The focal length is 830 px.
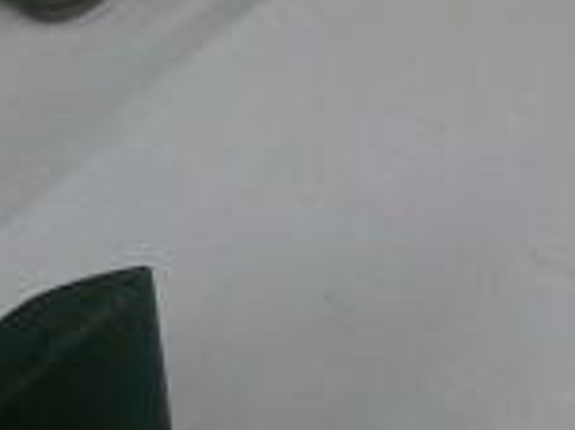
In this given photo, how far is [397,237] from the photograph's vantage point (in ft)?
0.552

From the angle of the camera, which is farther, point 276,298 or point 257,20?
point 257,20

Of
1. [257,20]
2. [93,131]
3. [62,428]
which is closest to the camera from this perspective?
[62,428]

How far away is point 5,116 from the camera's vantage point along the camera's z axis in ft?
0.660

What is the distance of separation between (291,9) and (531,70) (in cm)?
6.4

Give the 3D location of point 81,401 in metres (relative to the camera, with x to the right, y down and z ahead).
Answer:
(-0.016, 0.016, 0.074)

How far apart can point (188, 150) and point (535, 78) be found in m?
0.083

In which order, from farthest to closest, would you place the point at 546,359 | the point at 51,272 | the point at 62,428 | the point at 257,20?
1. the point at 257,20
2. the point at 51,272
3. the point at 546,359
4. the point at 62,428

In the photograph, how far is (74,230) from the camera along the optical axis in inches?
7.01

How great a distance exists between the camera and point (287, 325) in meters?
0.158

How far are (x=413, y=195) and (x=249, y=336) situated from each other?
4.6 centimetres

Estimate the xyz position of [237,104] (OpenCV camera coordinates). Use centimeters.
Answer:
(-1.0, -2.5, 19.7)

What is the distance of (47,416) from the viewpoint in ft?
0.230

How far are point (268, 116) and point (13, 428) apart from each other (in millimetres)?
134

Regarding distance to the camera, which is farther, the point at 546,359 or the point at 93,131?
the point at 93,131

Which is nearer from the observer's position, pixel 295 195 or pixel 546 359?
pixel 546 359

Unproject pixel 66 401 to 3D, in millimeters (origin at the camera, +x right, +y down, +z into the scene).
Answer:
(-17, 15, 73)

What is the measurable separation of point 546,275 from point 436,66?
6.6cm

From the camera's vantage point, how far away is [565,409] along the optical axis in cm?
14.0

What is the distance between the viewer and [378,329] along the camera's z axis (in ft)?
0.510

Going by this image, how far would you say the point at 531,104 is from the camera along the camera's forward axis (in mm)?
190

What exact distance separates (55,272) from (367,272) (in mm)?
59

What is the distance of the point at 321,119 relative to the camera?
19.2 cm
